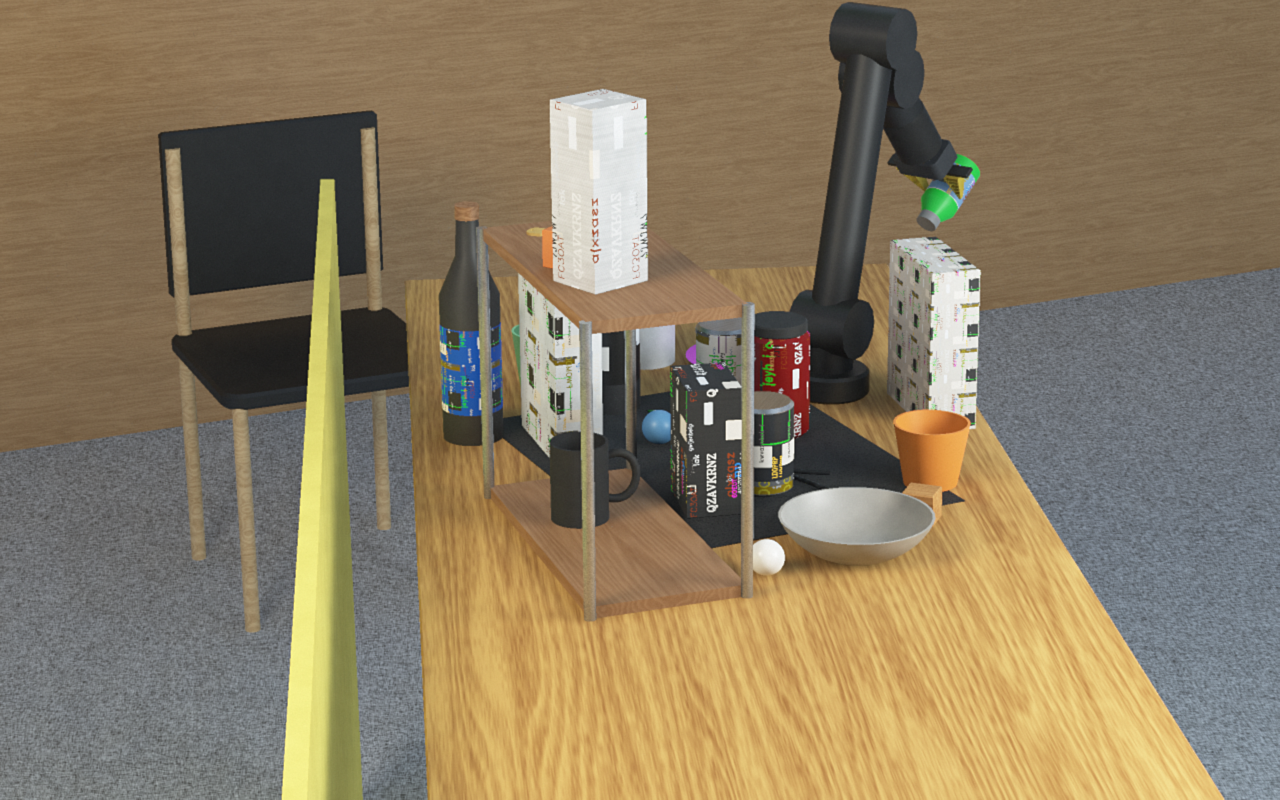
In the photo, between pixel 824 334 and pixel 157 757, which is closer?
pixel 824 334

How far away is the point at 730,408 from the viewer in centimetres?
319.5

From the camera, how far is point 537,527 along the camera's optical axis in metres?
3.17

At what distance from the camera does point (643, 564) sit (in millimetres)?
3064

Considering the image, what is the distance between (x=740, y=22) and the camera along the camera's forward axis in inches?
252.59

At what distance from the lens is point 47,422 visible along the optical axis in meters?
6.04

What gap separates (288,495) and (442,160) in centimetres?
91.6

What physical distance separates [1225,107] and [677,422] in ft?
13.52

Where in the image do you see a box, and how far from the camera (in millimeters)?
(705, 439), 3202 millimeters

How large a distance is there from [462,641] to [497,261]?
11.451 ft

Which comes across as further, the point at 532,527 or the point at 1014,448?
the point at 1014,448

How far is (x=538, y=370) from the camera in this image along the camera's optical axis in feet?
11.25

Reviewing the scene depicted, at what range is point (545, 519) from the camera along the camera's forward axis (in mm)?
3194

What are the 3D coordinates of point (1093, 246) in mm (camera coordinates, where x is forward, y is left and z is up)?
(6998, -1141, 386)

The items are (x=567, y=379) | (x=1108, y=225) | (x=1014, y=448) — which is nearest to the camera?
(x=567, y=379)

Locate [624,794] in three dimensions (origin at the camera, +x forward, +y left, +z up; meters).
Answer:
(2.579, 0.014, -0.366)

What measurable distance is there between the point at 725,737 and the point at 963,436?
2.379 ft

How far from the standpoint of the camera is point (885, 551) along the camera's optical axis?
10.009 feet
